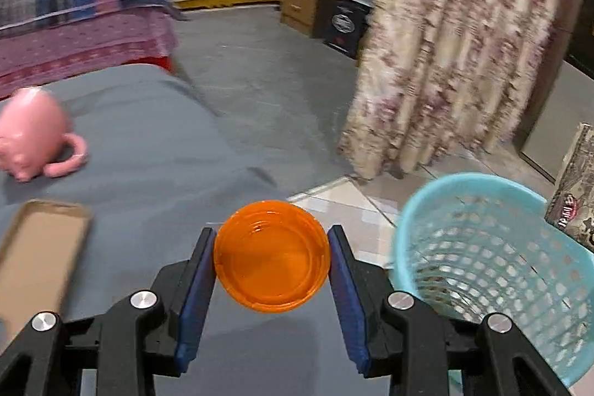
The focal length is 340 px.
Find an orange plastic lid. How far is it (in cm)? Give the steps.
Location: (272, 249)
Edges: (271, 200), (271, 312)
Size in pixels = 312 − 200 = 112 px
Physical size ≈ 4.0 cm
Distance = focal length × physical size / size in pixels = 340 × 4.0 / 112 = 12.1 cm
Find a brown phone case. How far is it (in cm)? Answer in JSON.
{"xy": [30, 269], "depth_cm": 20.4}
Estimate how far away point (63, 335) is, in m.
0.06
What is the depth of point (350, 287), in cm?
8.4
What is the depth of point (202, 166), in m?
0.31
